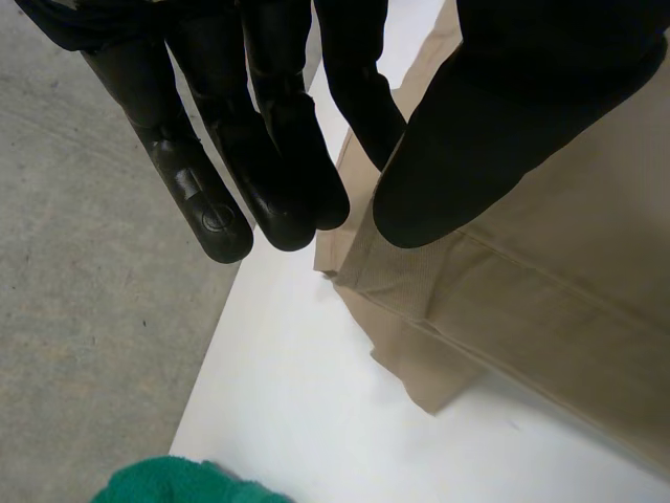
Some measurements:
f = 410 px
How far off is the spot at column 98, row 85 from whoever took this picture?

55.6 centimeters

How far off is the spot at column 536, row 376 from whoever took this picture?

17.6 centimeters

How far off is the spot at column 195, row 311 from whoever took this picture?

61.9 centimeters

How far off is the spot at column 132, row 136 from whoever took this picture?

57.7 centimeters

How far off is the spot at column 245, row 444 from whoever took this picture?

39.4 centimeters

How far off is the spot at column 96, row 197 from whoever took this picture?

55.5 centimeters

